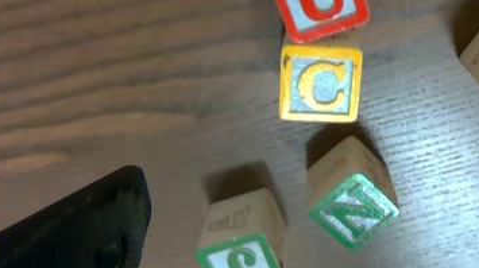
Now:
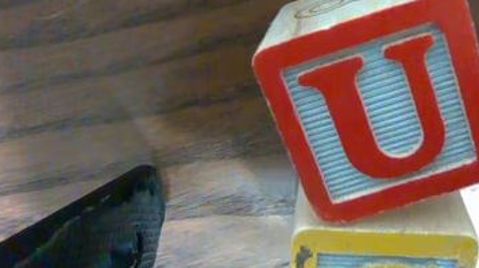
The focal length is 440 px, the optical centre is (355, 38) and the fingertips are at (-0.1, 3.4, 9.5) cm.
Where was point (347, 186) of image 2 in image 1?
[304, 24]
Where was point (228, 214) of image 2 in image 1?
[246, 72]
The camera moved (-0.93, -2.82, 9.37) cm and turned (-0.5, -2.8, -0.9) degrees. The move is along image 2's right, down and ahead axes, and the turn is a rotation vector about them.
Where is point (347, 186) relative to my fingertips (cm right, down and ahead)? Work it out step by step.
Match in image 1: (304, 24)
Lens distortion: small
With the camera's turn undone = (304, 24) rotated by (0.5, 2.8, 0.9) degrees = (326, 20)
Disparity in y = 20 − 186 = -166 px
Pixels from centre = 20 − 38 = -18 px
Depth = (focal length × move down − pixels from centre × move ahead) ÷ disparity = (440 × (-2.82) − (-18) × 9.37) ÷ (-166) = (-1240.8 − (-168.66)) ÷ (-166) = -1072.14 ÷ (-166) = 6.5 cm
Right of the camera = (x − centre x) × depth ÷ focal length = (347 − 355) × 6.5 ÷ 440 = -0.1 cm
Down from the camera = (y − centre y) × depth ÷ focal length = (186 − 38) × 6.5 ÷ 440 = 2.2 cm
Offset = (right, down, depth) − fingertips = (-0.1, 2.2, 6.5) − (-0.1, 3.4, 9.5) = (0.0, -1.2, -3.0) cm
Is that point where the fingertips would close? no
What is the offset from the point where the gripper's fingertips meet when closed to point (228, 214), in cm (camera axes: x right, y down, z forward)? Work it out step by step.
Match in image 1: (246, 72)
Lens distortion: small
With the camera's turn undone = (246, 72) rotated by (0.5, 2.8, 0.9) degrees = (268, 66)
Disparity in y = 66 − 214 = -148 px
Pixels from centre = 66 − 38 = 28 px
Depth = (focal length × move down − pixels from centre × move ahead) ÷ disparity = (440 × (-2.82) − 28 × 9.37) ÷ (-148) = (-1240.8 − 262.36) ÷ (-148) = -1503.16 ÷ (-148) = 10.2 cm
Right of the camera = (x − centre x) × depth ÷ focal length = (228 − 355) × 10.2 ÷ 440 = -2.9 cm
Down from the camera = (y − centre y) × depth ÷ focal length = (214 − 38) × 10.2 ÷ 440 = 4.1 cm
Offset = (right, down, depth) − fingertips = (-2.9, 4.1, 10.2) − (-0.1, 3.4, 9.5) = (-2.8, 0.7, 0.7) cm
Is that point where the fingertips would close? maybe
